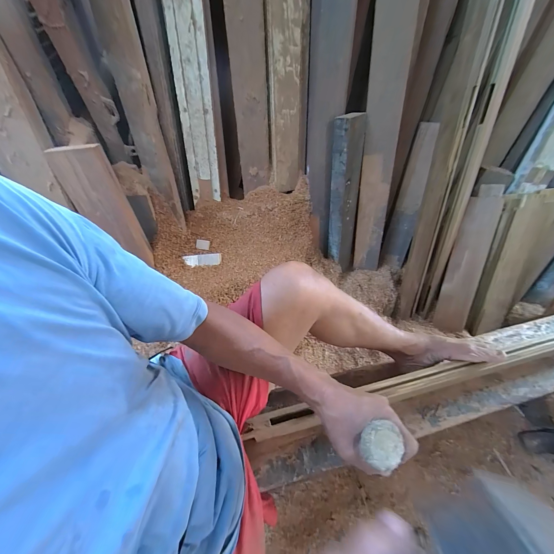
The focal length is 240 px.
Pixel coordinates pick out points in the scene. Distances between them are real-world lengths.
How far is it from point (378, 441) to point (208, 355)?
253mm

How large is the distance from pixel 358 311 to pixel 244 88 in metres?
0.769

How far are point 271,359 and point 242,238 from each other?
0.681 metres

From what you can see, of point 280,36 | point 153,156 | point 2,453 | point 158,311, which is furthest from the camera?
point 153,156

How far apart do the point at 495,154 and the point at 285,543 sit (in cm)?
172.6

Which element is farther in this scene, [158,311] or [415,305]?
[415,305]

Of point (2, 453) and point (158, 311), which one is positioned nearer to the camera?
point (2, 453)

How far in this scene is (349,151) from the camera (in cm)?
85.9

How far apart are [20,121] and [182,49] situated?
44.0 cm

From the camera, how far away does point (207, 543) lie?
0.313 metres

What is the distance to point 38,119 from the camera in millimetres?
591

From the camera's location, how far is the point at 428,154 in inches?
39.17

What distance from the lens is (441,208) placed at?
0.914m

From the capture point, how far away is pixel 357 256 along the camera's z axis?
1.198 metres

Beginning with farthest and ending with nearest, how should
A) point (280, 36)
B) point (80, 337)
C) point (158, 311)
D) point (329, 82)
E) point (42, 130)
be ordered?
1. point (329, 82)
2. point (280, 36)
3. point (42, 130)
4. point (158, 311)
5. point (80, 337)

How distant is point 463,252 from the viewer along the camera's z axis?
3.536 feet

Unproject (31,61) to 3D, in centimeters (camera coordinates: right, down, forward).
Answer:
(-55.1, -48.4, 54.8)

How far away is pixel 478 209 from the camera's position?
3.289ft

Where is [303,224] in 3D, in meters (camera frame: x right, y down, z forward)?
(0.108, -0.217, 1.009)

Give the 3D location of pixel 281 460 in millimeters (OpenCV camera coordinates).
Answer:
(10, 390, 520)

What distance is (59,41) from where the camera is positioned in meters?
0.553

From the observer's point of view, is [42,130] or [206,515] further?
[42,130]

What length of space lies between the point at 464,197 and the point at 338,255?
0.549 m
